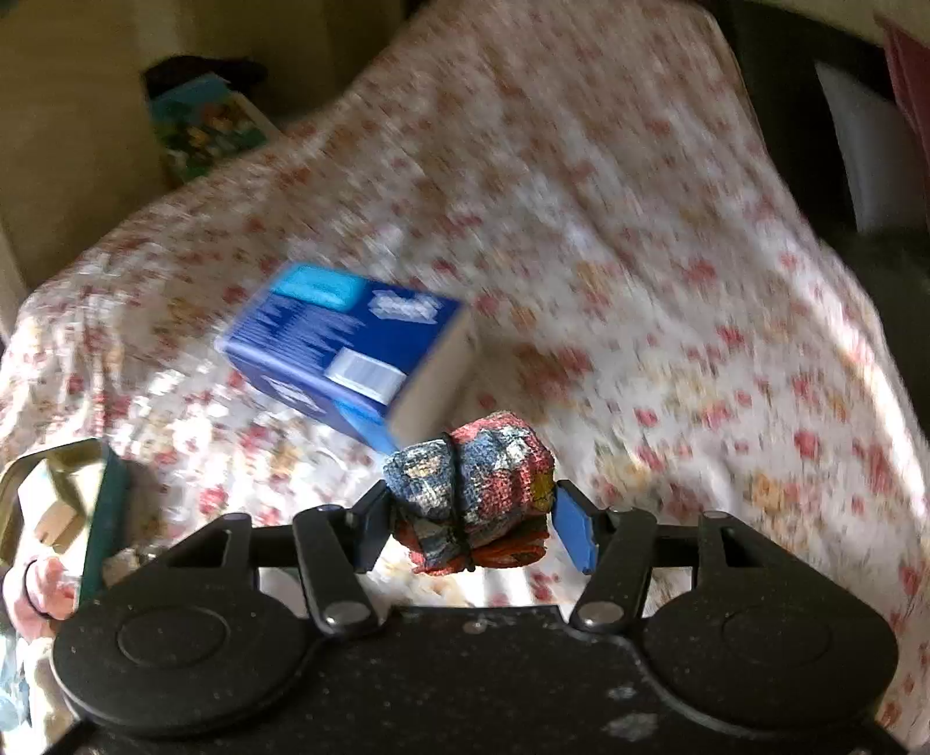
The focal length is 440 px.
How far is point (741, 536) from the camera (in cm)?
7.3
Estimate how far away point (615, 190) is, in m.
0.47
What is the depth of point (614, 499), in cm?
22.0
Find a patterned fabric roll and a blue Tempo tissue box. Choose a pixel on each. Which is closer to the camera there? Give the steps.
Patterned fabric roll: at (505, 488), depth ≈ 12.5 cm
Blue Tempo tissue box: at (366, 358), depth ≈ 23.1 cm
Comparison: 12.5 < 23.1
Answer: patterned fabric roll
